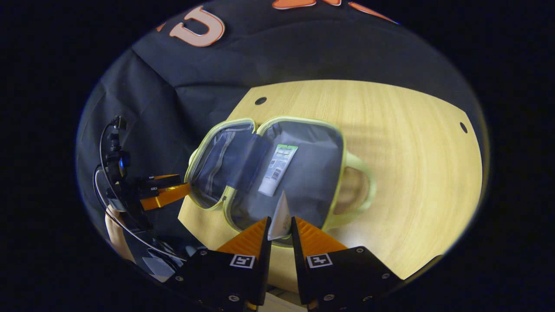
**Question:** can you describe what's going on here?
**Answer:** an open pale yellow-green case with a grey lining lies on a light wooden table, with a white and green item inside. black and orange gripper fingers reach in from the bottom and hold something whitish, and another robotic gripper is off to the left. dark fabric hangs behind the table.

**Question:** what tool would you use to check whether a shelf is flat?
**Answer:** a spirit level

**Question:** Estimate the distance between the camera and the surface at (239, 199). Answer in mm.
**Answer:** About 310 mm.

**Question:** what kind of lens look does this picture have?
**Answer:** round fisheye with dark corners

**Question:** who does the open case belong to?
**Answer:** i can't tell who owns it from the photo.

